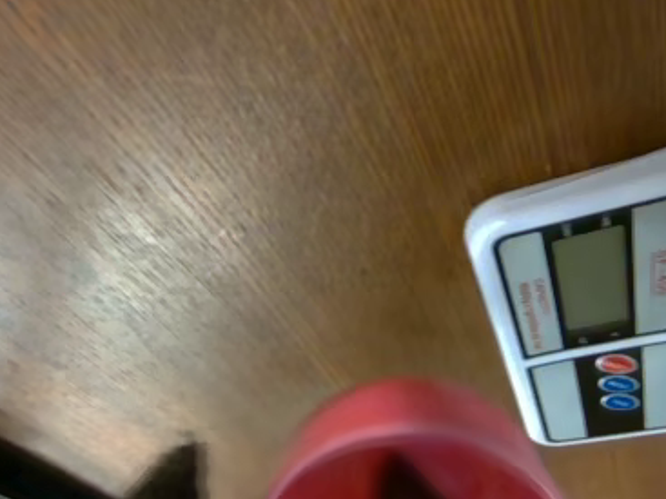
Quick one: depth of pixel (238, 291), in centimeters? 20.4 cm
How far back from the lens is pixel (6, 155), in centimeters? 15.8 cm
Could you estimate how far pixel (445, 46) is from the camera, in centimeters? 15.2 cm
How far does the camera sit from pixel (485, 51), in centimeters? 15.4 cm
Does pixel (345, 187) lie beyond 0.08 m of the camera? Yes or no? yes
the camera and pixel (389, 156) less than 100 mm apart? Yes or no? no
